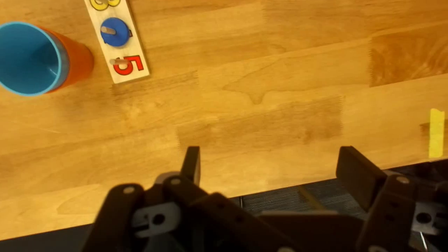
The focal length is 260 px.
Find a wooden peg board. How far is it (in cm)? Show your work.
Location: (119, 50)
Endpoints: (99, 43), (136, 31)
Size in the image = √((136 − 99)² + (43 − 31)²) = 39 px
Real size ≈ 5.6 cm
Distance = focal length × real size / size in the image = 260 × 5.6 / 39 = 37.3 cm
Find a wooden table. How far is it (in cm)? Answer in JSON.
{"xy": [262, 122], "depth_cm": 41.5}
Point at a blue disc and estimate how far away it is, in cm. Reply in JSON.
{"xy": [120, 34], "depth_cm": 35.2}
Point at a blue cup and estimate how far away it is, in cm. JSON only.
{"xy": [28, 57], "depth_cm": 33.0}
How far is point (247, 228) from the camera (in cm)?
7.8
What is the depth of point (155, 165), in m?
0.424
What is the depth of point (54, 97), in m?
0.389
